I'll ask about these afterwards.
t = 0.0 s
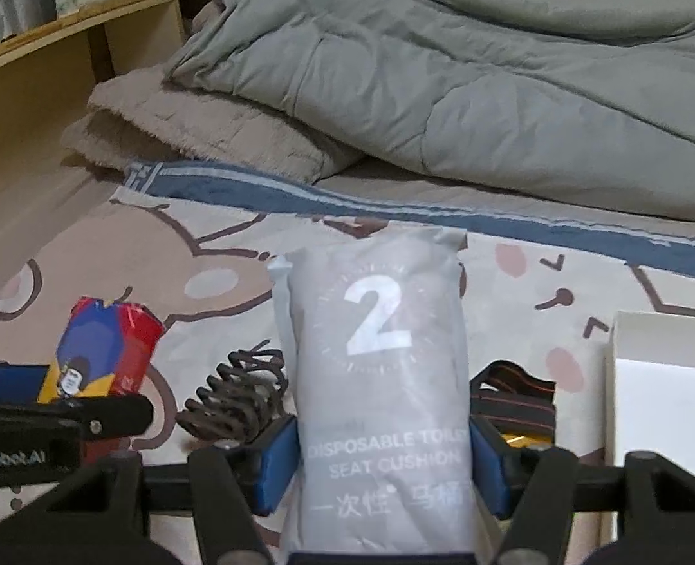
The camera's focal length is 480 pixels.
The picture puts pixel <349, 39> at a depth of 67.4 centimetres.
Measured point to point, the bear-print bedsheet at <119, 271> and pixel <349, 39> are 46.8 centimetres apart.
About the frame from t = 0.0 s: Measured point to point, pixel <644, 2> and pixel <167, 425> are 106.0 centimetres apart.
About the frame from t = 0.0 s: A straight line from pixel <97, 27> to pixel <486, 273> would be 106.0 centimetres long.
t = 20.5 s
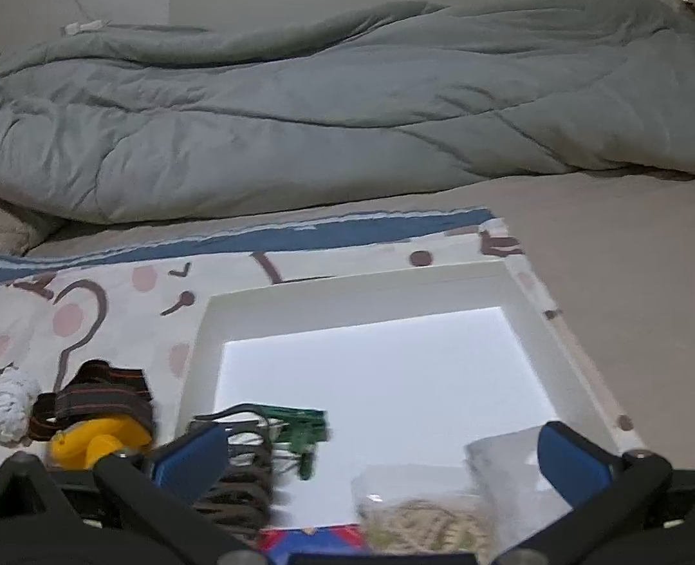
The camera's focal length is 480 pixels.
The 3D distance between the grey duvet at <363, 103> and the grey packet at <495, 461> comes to 55.4 centimetres.
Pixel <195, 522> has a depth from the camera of 6.4 centimetres.
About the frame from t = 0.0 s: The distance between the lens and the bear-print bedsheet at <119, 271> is 54.3 centimetres.
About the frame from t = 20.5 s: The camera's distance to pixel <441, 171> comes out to 68.7 centimetres.
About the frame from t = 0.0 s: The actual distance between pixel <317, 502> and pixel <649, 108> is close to 66.6 centimetres.
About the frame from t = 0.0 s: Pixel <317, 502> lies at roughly 11.8 centimetres from the camera.
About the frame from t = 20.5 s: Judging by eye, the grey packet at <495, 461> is 27.9 centimetres from the camera.
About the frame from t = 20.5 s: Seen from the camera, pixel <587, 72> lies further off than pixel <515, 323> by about 31.2 centimetres.
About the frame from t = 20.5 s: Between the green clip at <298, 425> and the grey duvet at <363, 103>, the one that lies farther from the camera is the grey duvet.
